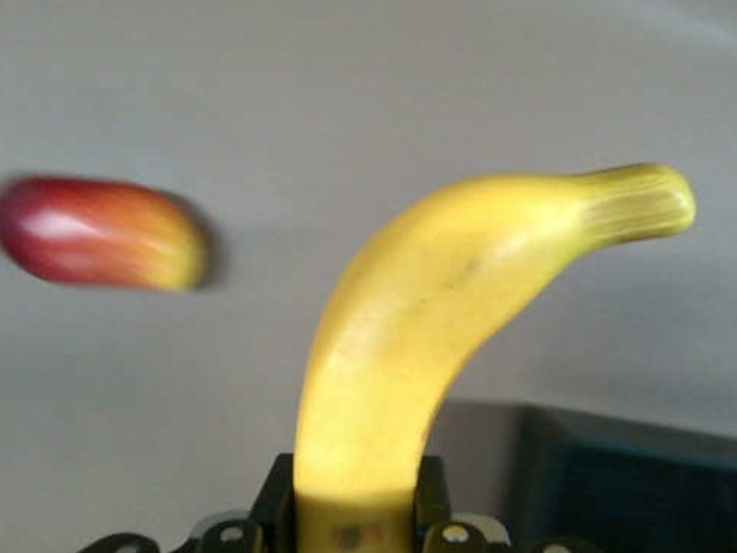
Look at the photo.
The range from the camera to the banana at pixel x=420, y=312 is 0.13 metres.
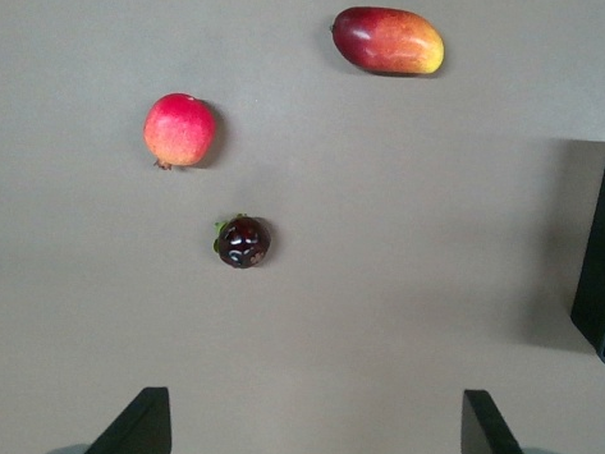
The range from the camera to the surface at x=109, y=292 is 0.65 metres.
